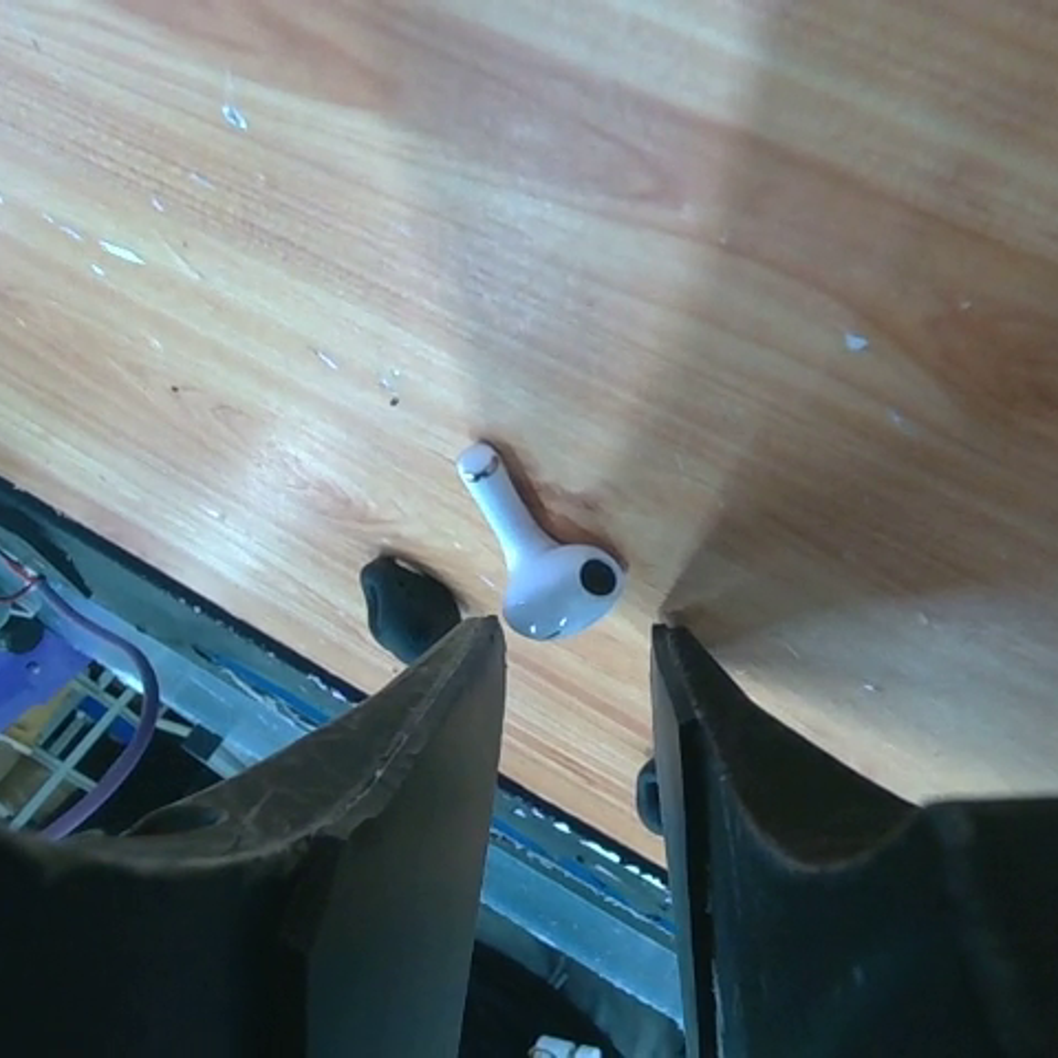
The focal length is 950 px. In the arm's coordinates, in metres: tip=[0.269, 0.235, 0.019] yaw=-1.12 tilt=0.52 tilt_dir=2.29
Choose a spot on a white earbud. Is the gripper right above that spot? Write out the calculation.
White earbud: at (545, 578)
Spot straight below the gripper: (605, 602)
Offset right in the image ≈ -0.005 m
Offset up in the image ≈ 0.016 m
Image right, in the arm's axes = (cos(yaw), sin(yaw)) = (cos(-1.12), sin(-1.12)) = (0.436, -0.900)
Image up, in the arm's axes = (-sin(yaw), cos(yaw)) = (0.900, 0.436)
Move = offset right * image right + offset up * image up = -0.005 * (0.436, -0.900) + 0.016 * (0.900, 0.436) = (0.012, 0.011) m
Goal = tip + move = (0.269, 0.235) + (0.012, 0.011) = (0.281, 0.246) m
Distance to move = sqrt(0.012^2 + 0.011^2) = 0.016 m
Lined up (within 0.02 m)? 0.016 < 0.02, so yes
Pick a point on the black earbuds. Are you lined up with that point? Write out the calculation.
Black earbuds: at (408, 602)
Spot straight below the gripper: (605, 602)
Offset right in the image ≈ -0.041 m
Offset up in the image ≈ -0.028 m
Image right, in the arm's axes = (cos(yaw), sin(yaw)) = (cos(-1.12), sin(-1.12)) = (0.436, -0.900)
Image up, in the arm's axes = (-sin(yaw), cos(yaw)) = (0.900, 0.436)
Move = offset right * image right + offset up * image up = -0.041 * (0.436, -0.900) + (-0.028) * (0.900, 0.436) = (-0.043, 0.025) m
Goal = tip + move = (0.269, 0.235) + (-0.043, 0.025) = (0.226, 0.260) m
Distance to move = sqrt((-0.043)^2 + 0.025^2) = 0.050 m
Lined up (within 0.02 m)? 0.050 >= 0.02, so no
